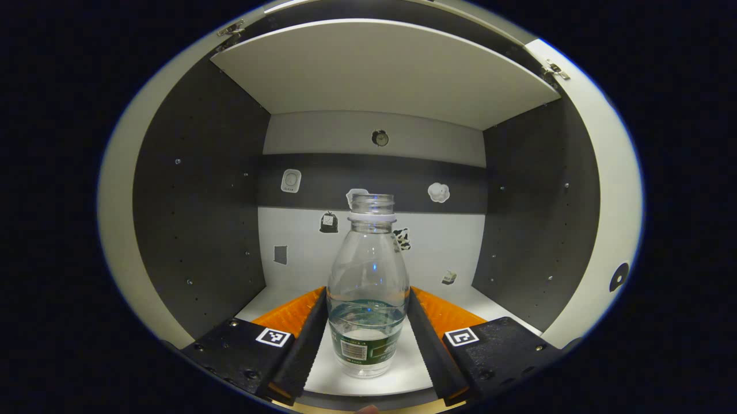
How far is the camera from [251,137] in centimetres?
26.5

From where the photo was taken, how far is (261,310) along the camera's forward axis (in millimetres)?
251

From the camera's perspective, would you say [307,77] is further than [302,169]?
No

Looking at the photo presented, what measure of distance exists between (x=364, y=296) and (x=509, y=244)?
322 mm

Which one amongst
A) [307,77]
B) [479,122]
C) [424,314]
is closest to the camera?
[424,314]

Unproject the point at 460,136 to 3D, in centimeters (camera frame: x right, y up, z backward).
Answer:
(21.3, 19.1, -34.7)

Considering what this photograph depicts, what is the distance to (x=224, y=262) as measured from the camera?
207 millimetres

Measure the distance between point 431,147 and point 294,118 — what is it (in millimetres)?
295

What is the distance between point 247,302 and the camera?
249 mm

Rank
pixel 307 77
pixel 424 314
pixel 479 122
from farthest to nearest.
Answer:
pixel 479 122, pixel 307 77, pixel 424 314

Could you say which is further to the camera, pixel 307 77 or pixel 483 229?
pixel 483 229

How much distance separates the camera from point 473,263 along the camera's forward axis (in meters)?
0.367

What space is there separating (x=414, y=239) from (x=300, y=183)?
0.252m

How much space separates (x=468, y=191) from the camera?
13.85 inches

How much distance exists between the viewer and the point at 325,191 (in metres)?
0.331

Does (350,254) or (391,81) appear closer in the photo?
(350,254)

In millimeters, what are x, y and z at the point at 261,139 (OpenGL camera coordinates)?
(-213, 163, -300)

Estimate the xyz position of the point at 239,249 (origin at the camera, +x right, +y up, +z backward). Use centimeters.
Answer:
(-21.8, -7.5, -25.5)

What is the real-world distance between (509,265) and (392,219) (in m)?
0.313

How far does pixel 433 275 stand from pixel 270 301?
348 millimetres

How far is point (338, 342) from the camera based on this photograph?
10.9 centimetres

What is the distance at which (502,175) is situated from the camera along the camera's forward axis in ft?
0.978

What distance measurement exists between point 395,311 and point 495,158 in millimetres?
396
